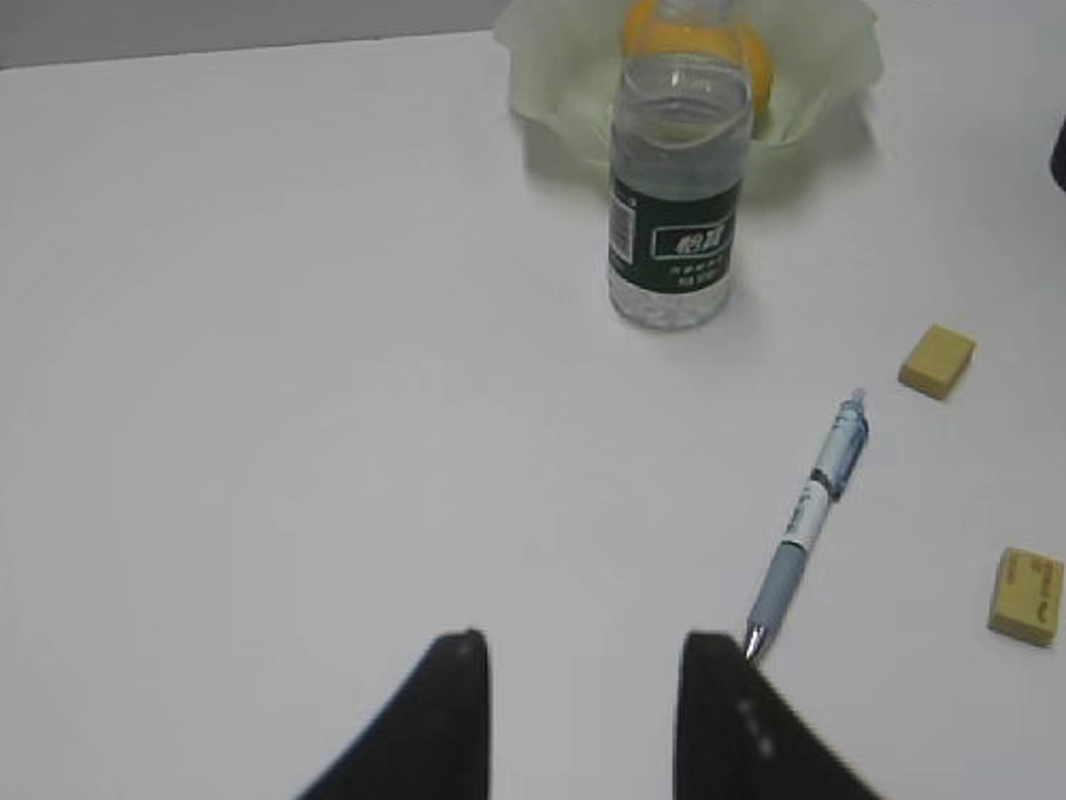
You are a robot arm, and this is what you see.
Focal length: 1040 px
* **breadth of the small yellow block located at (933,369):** 2.3 cm
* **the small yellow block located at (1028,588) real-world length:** 3.3 cm
